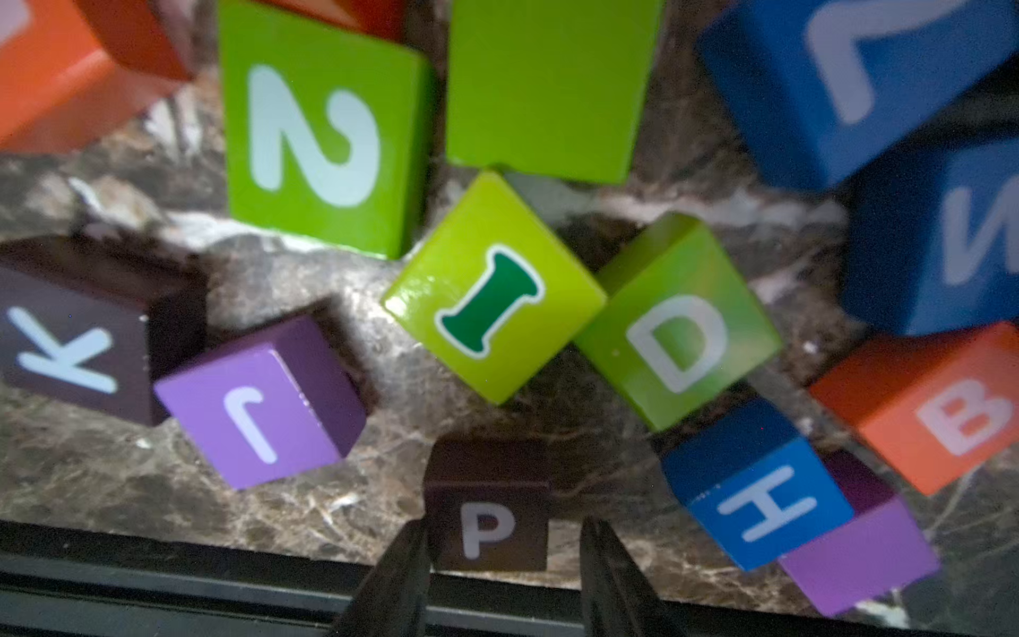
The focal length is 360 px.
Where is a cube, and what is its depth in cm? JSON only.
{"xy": [681, 335], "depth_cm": 6.7}
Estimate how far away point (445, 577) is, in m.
0.126
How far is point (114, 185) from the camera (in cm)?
7.3
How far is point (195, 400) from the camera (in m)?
0.075
